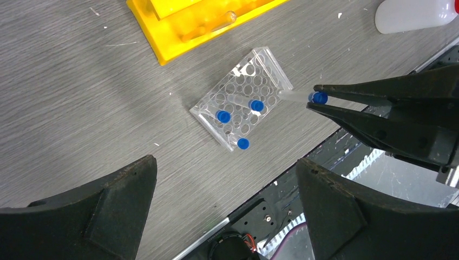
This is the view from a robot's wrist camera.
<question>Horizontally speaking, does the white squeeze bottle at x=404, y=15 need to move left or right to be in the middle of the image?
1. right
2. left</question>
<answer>2</answer>
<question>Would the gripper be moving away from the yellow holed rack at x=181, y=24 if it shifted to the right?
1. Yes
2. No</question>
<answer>1</answer>
